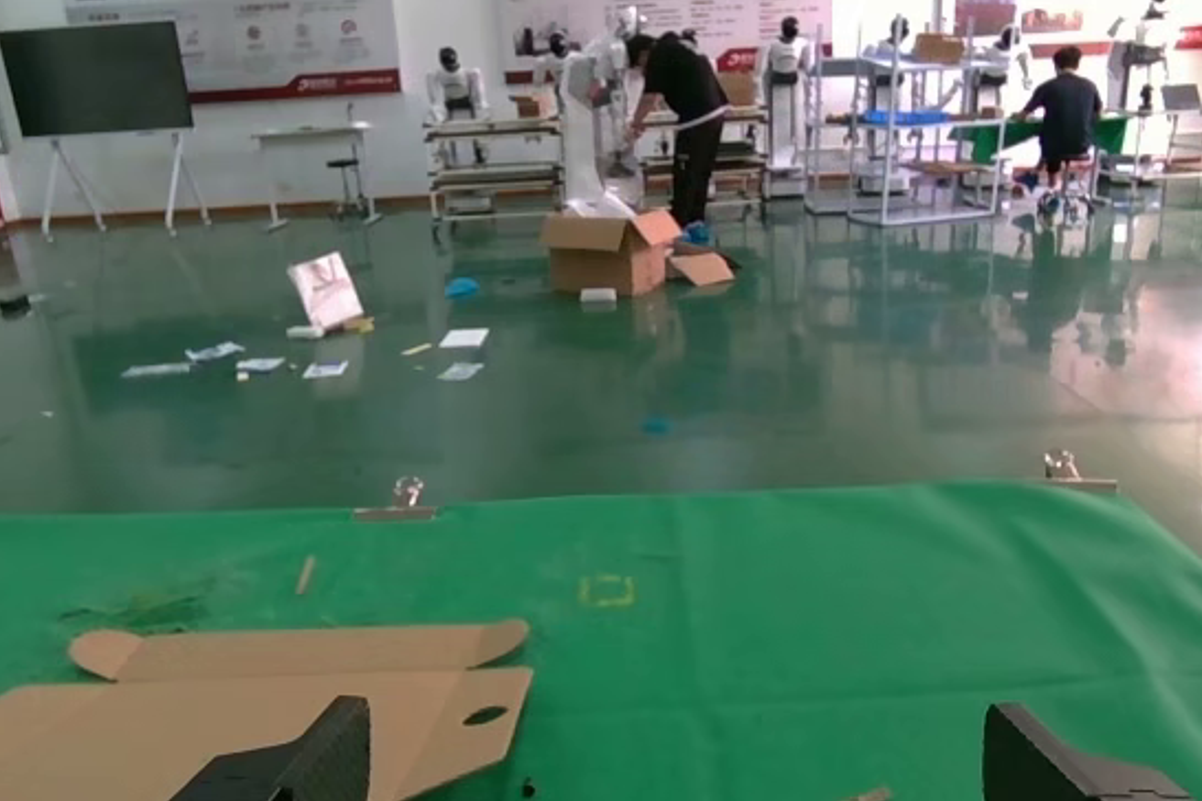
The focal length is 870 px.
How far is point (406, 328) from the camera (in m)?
4.337
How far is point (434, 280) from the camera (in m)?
5.325
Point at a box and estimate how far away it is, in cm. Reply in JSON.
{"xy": [593, 254], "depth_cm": 451.9}
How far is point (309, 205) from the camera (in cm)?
657.1
